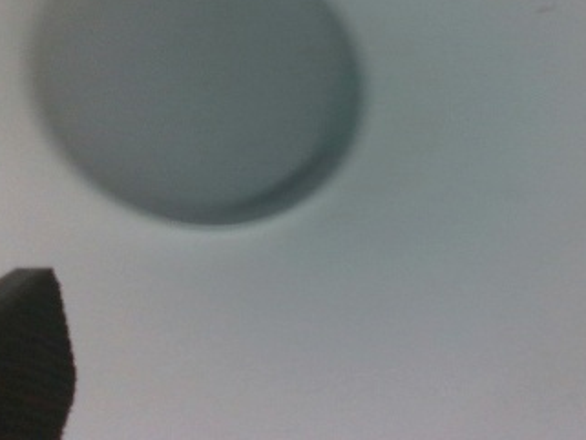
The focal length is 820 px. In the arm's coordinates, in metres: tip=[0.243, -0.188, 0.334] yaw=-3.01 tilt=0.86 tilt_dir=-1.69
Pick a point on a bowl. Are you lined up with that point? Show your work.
Bowl: at (196, 81)
Going straight down, the gripper lands: below the image
Error right in the image ≈ -0.011 m
Error up in the image ≈ 0.203 m
Image right, in the arm's axes = (cos(yaw), sin(yaw)) = (cos(-3.01), sin(-3.01)) = (-0.991, -0.131)
Image up, in the arm's axes = (-sin(yaw), cos(yaw)) = (0.131, -0.991)
Move = error right * image right + error up * image up = -0.011 * (-0.991, -0.131) + 0.203 * (0.131, -0.991) = (0.037, -0.200) m
New position = tip + move = (0.243, -0.188) + (0.037, -0.200) = (0.280, -0.388) m
Length of the move = sqrt(0.037^2 + (-0.200)^2) = 0.203 m
Lined up (within 0.02 m)? 0.203 >= 0.02, so no
